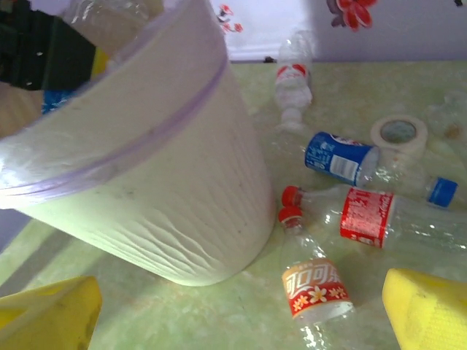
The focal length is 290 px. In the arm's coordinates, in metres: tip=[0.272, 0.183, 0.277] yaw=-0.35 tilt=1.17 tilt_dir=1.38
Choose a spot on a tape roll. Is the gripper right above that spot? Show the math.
Tape roll: at (398, 131)
Going straight down, the gripper lands: below the picture
Gap right in the picture: about 0.147 m
Gap up in the picture: about 0.257 m
Picture right, in the arm's axes = (cos(yaw), sin(yaw)) = (cos(-0.35), sin(-0.35)) = (0.939, -0.343)
Picture up, in the arm's axes = (-sin(yaw), cos(yaw)) = (0.343, 0.939)
Move = gap right * picture right + gap up * picture up = 0.147 * (0.939, -0.343) + 0.257 * (0.343, 0.939) = (0.226, 0.191) m
Target = tip + move = (0.272, 0.183) + (0.226, 0.191) = (0.498, 0.374) m
Distance to move = sqrt(0.226^2 + 0.191^2) = 0.296 m
Lined up (within 0.02 m)? 0.296 >= 0.02, so no
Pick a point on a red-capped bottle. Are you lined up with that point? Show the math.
Red-capped bottle: at (310, 280)
Going straight down, the gripper lands: below the picture
Gap right in the picture: about -0.001 m
Gap up in the picture: about 0.072 m
Picture right, in the arm's axes = (cos(yaw), sin(yaw)) = (cos(-0.35), sin(-0.35)) = (0.939, -0.343)
Picture up, in the arm's axes = (-sin(yaw), cos(yaw)) = (0.343, 0.939)
Move = gap right * picture right + gap up * picture up = -0.001 * (0.939, -0.343) + 0.072 * (0.343, 0.939) = (0.024, 0.068) m
Target = tip + move = (0.272, 0.183) + (0.024, 0.068) = (0.296, 0.251) m
Distance to move = sqrt(0.024^2 + 0.068^2) = 0.072 m
Lined up (within 0.02 m)? 0.072 >= 0.02, so no
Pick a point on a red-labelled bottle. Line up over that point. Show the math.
Red-labelled bottle: at (371, 216)
Going straight down, the gripper lands: below the picture
Gap right in the picture: about 0.074 m
Gap up in the picture: about 0.128 m
Picture right, in the arm's axes = (cos(yaw), sin(yaw)) = (cos(-0.35), sin(-0.35)) = (0.939, -0.343)
Picture up, in the arm's axes = (-sin(yaw), cos(yaw)) = (0.343, 0.939)
Move = gap right * picture right + gap up * picture up = 0.074 * (0.939, -0.343) + 0.128 * (0.343, 0.939) = (0.113, 0.095) m
Target = tip + move = (0.272, 0.183) + (0.113, 0.095) = (0.385, 0.278) m
Distance to move = sqrt(0.113^2 + 0.095^2) = 0.148 m
Already lined up (within 0.02 m)? 0.148 >= 0.02, so no
